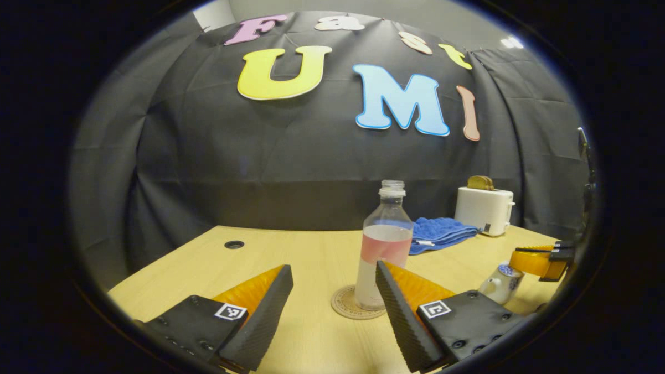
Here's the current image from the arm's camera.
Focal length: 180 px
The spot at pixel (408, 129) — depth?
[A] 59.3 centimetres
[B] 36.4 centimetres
[A] 59.3 centimetres
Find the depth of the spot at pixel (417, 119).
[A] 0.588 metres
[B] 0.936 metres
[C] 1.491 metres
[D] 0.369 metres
[A] 0.588 metres
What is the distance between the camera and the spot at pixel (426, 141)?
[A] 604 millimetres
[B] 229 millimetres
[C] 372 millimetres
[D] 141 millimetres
[A] 604 millimetres
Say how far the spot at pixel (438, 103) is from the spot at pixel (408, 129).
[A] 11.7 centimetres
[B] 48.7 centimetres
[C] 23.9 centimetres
[C] 23.9 centimetres
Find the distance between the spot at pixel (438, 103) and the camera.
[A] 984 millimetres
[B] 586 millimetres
[B] 586 millimetres
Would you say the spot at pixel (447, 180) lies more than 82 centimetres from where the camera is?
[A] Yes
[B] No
[B] No
